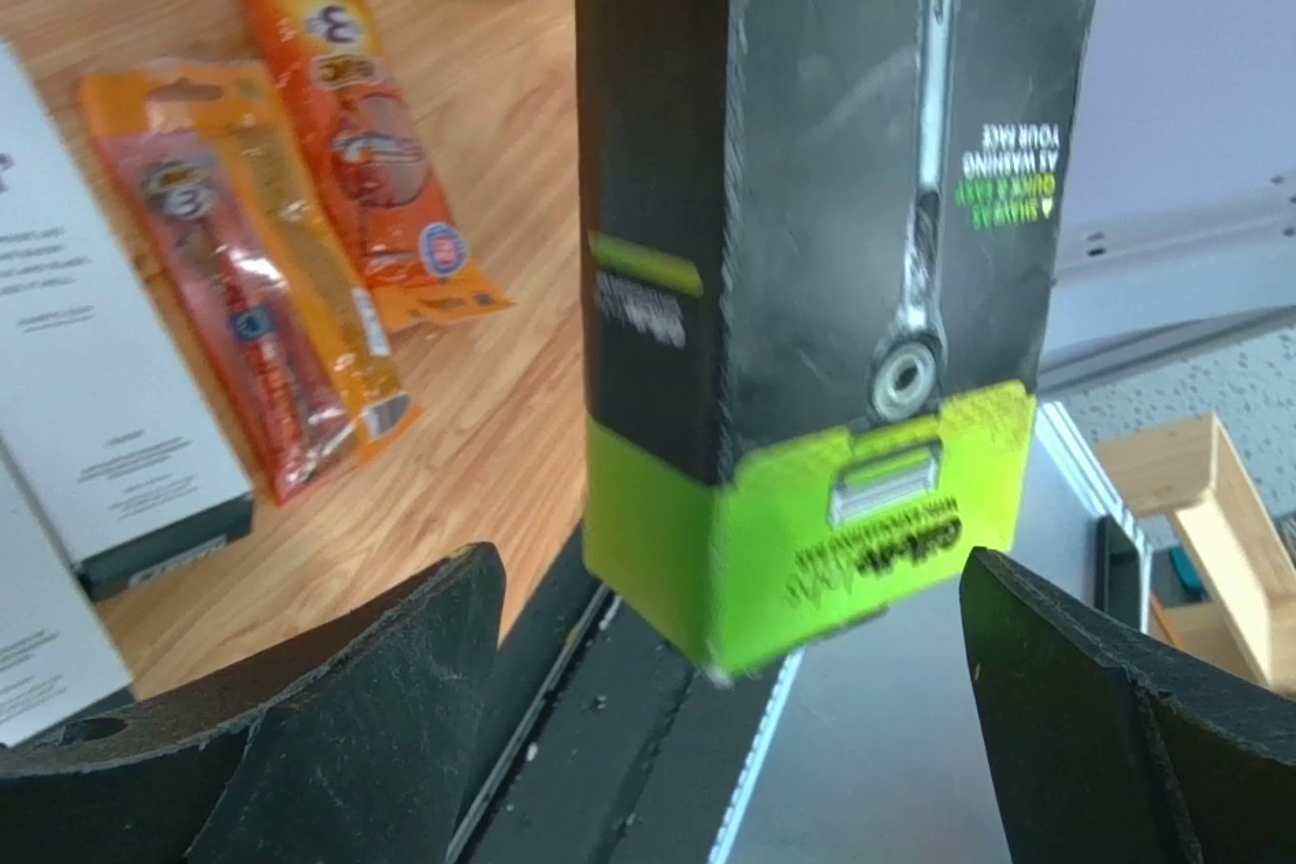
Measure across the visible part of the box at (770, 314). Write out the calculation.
Real size ~ 10.2 cm
Endpoints: (586, 314), (1046, 314)
Apparent size = 1046 - 586 = 460 px
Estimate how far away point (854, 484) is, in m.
0.186
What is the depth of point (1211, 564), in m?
1.310
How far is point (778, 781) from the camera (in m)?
0.493
